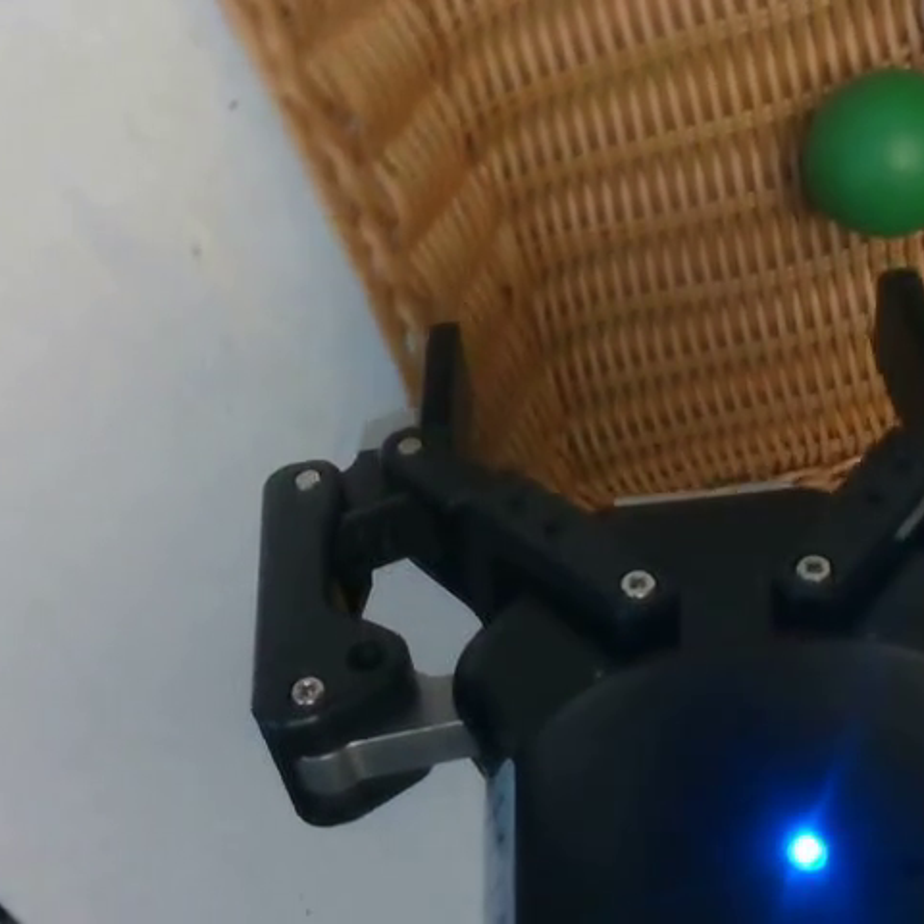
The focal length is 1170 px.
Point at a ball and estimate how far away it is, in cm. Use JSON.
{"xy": [892, 154], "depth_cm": 30.9}
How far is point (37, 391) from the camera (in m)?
0.42
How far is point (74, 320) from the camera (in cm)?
39.9
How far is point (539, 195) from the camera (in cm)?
34.9
